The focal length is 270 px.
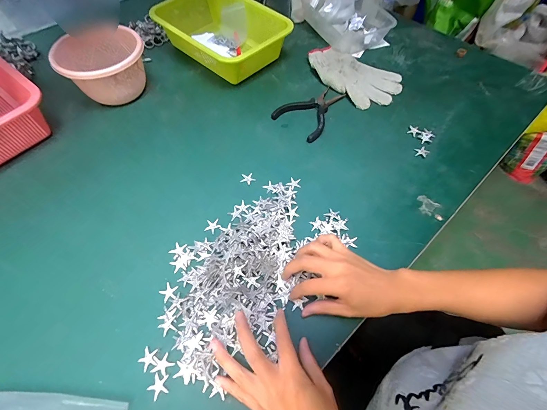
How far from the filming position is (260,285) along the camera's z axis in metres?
0.338

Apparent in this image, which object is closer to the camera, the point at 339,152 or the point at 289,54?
the point at 339,152

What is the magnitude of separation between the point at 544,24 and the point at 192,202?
1715 mm

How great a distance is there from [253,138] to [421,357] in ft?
1.361

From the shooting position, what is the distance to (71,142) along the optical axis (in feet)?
1.513

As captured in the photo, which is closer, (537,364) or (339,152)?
(537,364)

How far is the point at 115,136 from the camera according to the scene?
47.4 centimetres

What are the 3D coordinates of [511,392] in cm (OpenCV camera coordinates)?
(17.4, 13.7, 19.4)

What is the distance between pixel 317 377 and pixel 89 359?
0.262 metres

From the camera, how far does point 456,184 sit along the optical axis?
1.412 feet

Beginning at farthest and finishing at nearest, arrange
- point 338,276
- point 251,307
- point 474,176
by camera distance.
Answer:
point 474,176
point 251,307
point 338,276

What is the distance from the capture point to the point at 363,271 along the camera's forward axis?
30.2 centimetres

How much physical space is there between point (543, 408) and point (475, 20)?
168.6 cm

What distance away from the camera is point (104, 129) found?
479 millimetres

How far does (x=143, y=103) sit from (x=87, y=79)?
9.6 cm

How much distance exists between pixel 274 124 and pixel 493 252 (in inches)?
45.62

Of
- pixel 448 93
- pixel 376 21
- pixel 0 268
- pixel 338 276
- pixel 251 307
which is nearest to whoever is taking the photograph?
pixel 338 276

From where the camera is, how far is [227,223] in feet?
1.280

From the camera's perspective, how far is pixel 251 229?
373 mm

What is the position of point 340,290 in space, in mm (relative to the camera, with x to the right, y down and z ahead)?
(73, 93, 287)

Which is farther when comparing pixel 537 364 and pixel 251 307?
pixel 251 307

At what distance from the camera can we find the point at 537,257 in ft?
4.062

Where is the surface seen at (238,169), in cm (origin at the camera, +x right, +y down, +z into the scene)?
(-5.9, -5.9, 44.2)
